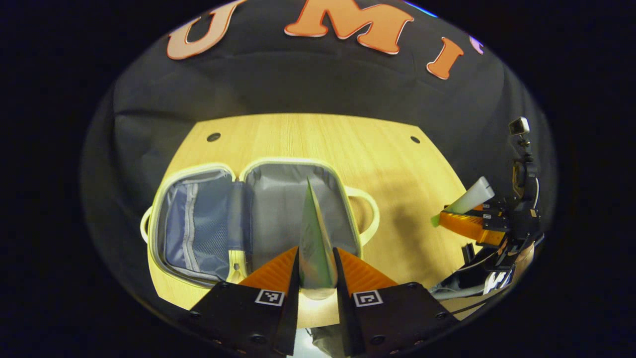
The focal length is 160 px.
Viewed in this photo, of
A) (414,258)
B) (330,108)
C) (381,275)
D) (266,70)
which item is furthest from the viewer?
(330,108)

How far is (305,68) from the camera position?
0.39 meters

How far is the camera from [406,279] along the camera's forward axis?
0.24m

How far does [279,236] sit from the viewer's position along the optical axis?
292 mm

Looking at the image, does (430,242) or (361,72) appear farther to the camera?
(361,72)

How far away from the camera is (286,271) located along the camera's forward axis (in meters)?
0.10

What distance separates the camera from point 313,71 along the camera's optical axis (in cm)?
41.0

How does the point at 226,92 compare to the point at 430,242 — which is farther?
the point at 226,92

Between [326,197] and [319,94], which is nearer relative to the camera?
[326,197]

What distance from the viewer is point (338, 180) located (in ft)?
1.19

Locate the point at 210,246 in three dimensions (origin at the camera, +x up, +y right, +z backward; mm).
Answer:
(-147, -213, -242)

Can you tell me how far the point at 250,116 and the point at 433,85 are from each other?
843mm

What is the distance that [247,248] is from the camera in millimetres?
248

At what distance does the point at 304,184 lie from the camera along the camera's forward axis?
0.40 metres

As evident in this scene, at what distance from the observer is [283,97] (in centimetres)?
49.4

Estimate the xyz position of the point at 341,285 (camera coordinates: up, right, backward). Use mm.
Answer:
(-79, 16, -85)

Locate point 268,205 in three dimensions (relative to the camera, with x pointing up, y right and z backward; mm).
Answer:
(-59, -108, -334)

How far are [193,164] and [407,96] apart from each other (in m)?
0.89

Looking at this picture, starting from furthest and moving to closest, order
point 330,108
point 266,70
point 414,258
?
point 330,108, point 266,70, point 414,258

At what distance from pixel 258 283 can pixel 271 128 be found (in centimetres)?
54.4

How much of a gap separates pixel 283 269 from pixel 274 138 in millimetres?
461

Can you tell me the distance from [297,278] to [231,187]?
11.30 inches

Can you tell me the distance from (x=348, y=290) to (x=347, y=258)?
47 mm
